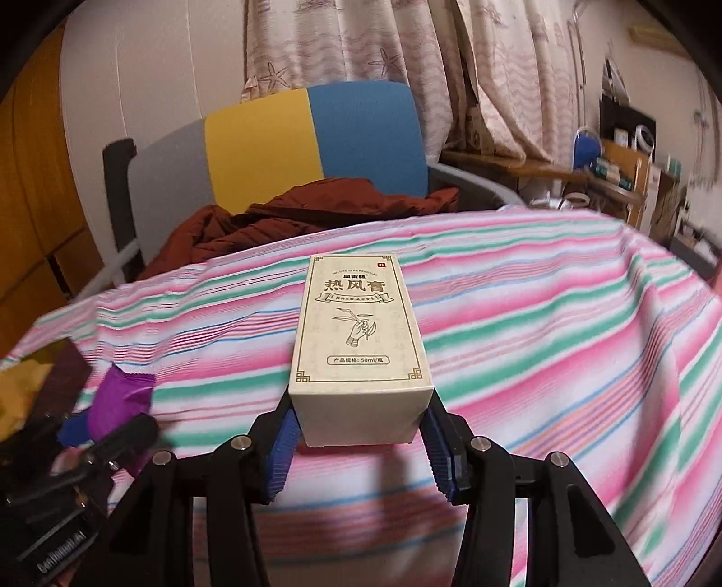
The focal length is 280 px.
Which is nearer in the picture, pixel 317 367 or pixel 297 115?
pixel 317 367

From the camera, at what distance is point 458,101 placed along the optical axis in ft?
2.872

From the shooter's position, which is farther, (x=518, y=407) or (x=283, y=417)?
(x=518, y=407)

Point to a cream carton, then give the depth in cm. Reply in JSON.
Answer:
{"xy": [361, 343], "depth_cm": 10.7}

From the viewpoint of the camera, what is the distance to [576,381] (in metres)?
0.150

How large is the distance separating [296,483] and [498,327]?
0.186 m

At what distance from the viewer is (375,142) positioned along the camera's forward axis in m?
0.806

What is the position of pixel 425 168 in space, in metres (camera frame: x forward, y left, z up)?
(0.871, -0.237, 0.527)

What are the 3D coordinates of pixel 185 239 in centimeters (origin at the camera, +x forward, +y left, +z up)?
(49.1, 36.9, 16.3)

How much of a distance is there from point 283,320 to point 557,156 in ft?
5.378

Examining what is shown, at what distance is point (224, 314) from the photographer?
0.260 meters

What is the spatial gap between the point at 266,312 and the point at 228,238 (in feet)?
1.010

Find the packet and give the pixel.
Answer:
[119, 398]

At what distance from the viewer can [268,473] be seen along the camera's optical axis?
0.070m

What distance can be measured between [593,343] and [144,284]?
598 mm

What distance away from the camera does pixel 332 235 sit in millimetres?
383

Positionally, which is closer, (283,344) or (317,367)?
(317,367)

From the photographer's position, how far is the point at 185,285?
0.338m

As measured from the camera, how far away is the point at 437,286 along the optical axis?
26.1cm
